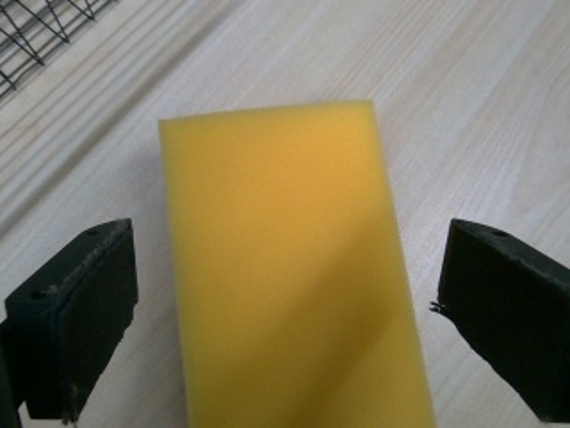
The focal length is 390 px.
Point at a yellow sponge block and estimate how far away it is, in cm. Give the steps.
Location: (300, 346)
Edge pixels: (177, 284), (402, 262)
Span in pixels = √((402 − 177)² + (284 − 262)²) = 226 px
Actual span ≈ 6.7 cm
Distance = focal length × actual span ÷ span in pixels = 390 × 6.7 ÷ 226 = 11.6 cm
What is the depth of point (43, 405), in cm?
6.5
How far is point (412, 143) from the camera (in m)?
0.162
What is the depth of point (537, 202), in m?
0.163
